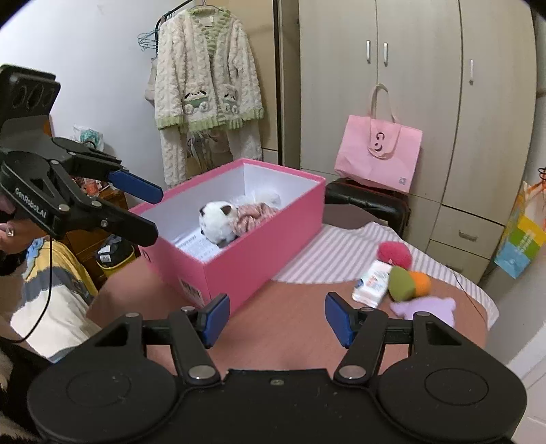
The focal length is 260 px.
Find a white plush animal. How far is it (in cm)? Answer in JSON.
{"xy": [217, 214], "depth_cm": 42.3}
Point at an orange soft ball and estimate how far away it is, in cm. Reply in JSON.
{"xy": [421, 279], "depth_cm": 33.1}
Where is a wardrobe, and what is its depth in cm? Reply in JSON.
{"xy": [456, 65], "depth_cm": 59.5}
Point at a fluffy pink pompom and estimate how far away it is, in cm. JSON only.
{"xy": [395, 253], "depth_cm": 38.4}
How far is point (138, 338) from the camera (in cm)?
7.1
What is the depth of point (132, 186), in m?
0.203
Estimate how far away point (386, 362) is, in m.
0.263
